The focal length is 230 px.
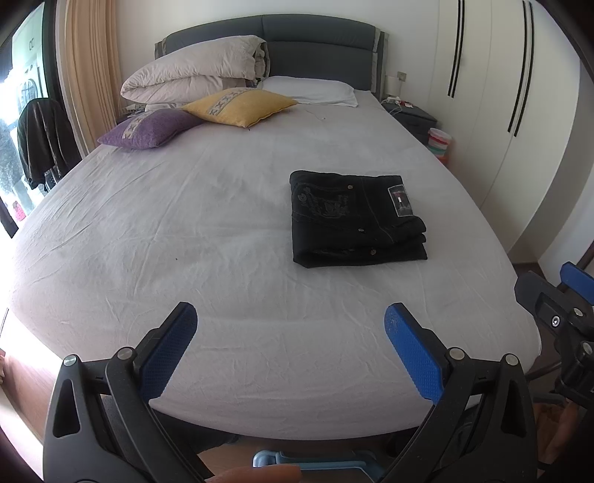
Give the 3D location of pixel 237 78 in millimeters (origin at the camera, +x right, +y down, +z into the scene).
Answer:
(-338, -998, 1116)

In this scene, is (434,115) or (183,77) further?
(434,115)

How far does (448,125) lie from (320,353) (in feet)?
6.554

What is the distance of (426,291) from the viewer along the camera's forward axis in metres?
0.315

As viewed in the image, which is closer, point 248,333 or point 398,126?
point 248,333

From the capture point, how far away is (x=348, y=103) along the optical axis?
1189mm

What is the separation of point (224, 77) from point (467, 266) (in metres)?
1.457

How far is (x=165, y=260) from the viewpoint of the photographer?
13.87 inches

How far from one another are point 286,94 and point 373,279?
1.309 metres

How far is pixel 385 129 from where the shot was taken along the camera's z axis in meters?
0.881

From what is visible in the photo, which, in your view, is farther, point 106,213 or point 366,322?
point 106,213

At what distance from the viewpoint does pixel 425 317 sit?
0.285 m

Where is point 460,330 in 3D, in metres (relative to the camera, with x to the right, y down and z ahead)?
(0.266, 0.142, 0.263)

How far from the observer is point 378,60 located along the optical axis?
132.6 centimetres

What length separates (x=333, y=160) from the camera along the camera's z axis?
615 mm

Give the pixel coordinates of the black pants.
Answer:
(355, 217)

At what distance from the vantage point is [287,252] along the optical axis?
0.373m

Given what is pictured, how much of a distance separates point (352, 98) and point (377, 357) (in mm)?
1489

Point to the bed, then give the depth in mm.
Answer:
(186, 230), 404 mm
